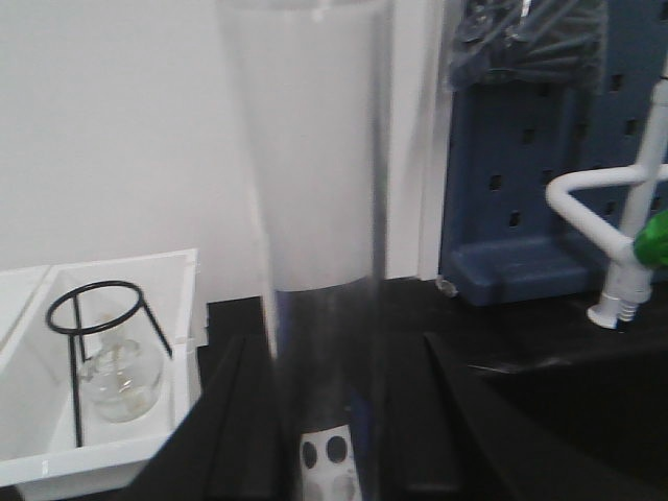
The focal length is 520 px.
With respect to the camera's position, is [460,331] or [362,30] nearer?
[362,30]

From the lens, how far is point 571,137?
64.9cm

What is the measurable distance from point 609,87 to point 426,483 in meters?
0.674

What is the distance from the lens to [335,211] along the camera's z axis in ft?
0.277

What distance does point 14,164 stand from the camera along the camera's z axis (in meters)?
0.572

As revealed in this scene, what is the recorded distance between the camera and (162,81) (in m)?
0.562

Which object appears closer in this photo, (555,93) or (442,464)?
(442,464)

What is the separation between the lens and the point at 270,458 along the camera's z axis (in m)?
0.074

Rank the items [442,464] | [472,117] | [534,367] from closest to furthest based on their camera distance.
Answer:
[442,464] < [534,367] < [472,117]

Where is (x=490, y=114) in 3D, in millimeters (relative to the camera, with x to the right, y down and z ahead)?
(184, -145, 613)

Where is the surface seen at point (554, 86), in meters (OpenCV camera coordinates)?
(0.260, -0.178, 0.614)

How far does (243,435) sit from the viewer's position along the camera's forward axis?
0.251 feet

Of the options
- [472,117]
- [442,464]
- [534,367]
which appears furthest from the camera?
[472,117]

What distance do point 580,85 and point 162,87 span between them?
0.455 m

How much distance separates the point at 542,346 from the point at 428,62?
353 mm

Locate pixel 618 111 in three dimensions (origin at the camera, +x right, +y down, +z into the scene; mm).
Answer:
(352, -155, 644)

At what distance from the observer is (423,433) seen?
0.265ft

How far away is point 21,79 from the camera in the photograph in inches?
21.13

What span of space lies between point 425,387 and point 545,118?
0.614m

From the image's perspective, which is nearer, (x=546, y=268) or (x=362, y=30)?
(x=362, y=30)

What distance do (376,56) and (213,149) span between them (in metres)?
0.551

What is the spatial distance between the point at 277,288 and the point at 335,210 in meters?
0.018

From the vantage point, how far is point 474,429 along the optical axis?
0.243 feet
